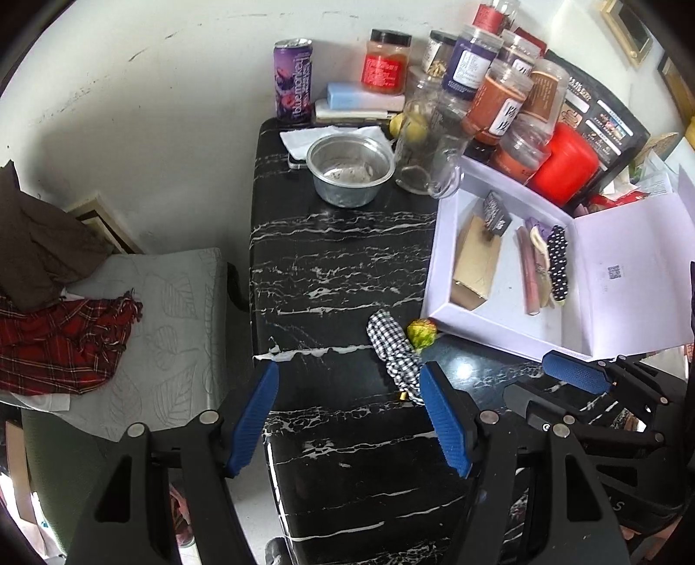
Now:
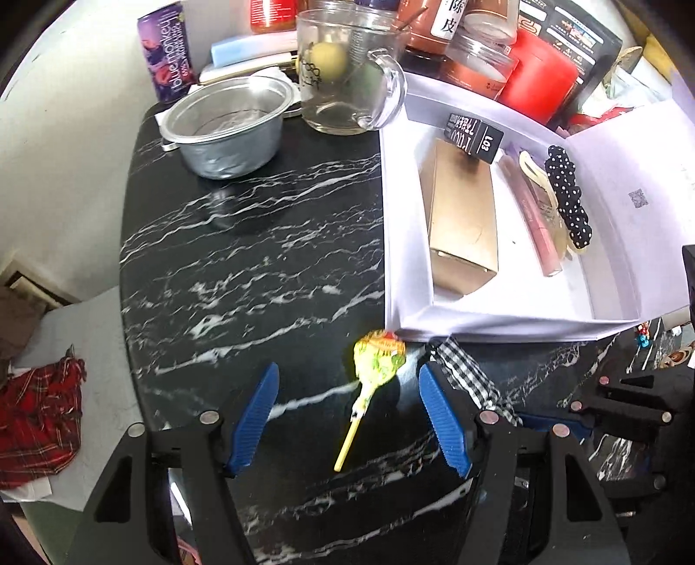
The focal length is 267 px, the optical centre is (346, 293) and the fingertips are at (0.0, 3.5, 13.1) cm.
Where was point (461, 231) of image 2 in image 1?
[472, 272]
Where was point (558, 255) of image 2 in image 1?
[540, 302]
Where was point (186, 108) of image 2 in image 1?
[319, 149]
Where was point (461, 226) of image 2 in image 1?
[473, 269]
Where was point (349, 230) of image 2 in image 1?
[410, 259]
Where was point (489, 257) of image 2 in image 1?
[484, 290]
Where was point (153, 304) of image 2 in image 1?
[282, 272]
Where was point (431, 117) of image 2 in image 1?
[478, 190]
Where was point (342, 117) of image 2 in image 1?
[417, 179]
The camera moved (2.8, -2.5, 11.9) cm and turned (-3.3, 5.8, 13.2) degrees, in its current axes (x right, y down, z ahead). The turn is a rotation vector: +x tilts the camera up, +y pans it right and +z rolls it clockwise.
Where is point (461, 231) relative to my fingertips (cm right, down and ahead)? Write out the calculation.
Same point in image 1: (472, 272)
Lens distortion: too large to triangulate
Estimated depth ≈ 13.3 cm
Right of the camera ≈ 6.3 cm
Down from the camera ≈ -3.4 cm
Offset = (right, down, depth) - fingertips = (6.3, -3.4, 13.3) - (0.0, 3.5, 13.1) = (6.3, -6.9, 0.2) cm
Would the fingertips close on that exact spot? no
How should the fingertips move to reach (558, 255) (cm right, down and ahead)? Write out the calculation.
Same point in image 1: (540, 302)
Lens distortion: noticeable, but triangulation still works here
Without the rotation = (540, 302) rotated by (3.3, -5.8, -13.2) degrees = (498, 248)
Disparity in x = 498 - 558 = -60 px
Pixels from centre = 498 - 346 = 152 px
Depth = (focal length * move right - pixels from centre * move ahead) / disparity = (267 * 2.8 - 152 * 11.9) / (-60) = (747.6 - 1808.8) / (-60) = -1061.2 / (-60) = 17.7 cm
Right of the camera ≈ 18.5 cm
Down from the camera ≈ -3.4 cm
Offset = (right, down, depth) - fingertips = (18.5, -3.4, 17.7) - (0.0, 3.5, 13.1) = (18.5, -6.9, 4.6) cm
Would the fingertips close on that exact spot? no
